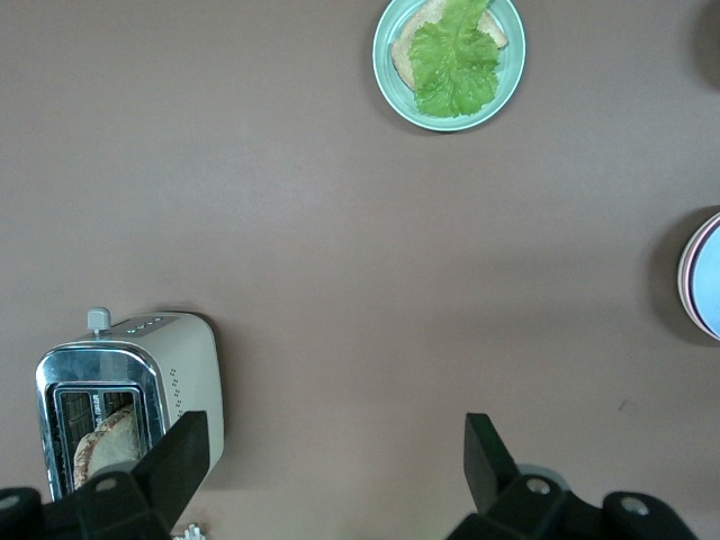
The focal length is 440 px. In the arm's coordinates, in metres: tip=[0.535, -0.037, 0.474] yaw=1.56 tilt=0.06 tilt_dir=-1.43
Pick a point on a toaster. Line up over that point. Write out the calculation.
Toaster: pixel (181, 372)
Where the gripper would land: (375, 287)
Gap right in the picture: about -0.237 m
Gap up in the picture: about -0.092 m
Picture right, in the arm's axes = (cos(yaw), sin(yaw)) = (cos(1.56), sin(1.56)) = (0.011, 1.000)
Picture up, in the arm's axes = (-sin(yaw), cos(yaw)) = (-1.000, 0.011)
Move = gap right * picture right + gap up * picture up = -0.237 * (0.011, 1.000) + (-0.092) * (-1.000, 0.011) = (0.089, -0.238) m
Target = tip + move = (0.535, -0.037) + (0.089, -0.238) = (0.624, -0.275) m
Distance to move = sqrt(0.089^2 + (-0.238)^2) = 0.254 m
Lined up before moving (within 0.02 m)? 0.254 >= 0.02, so no
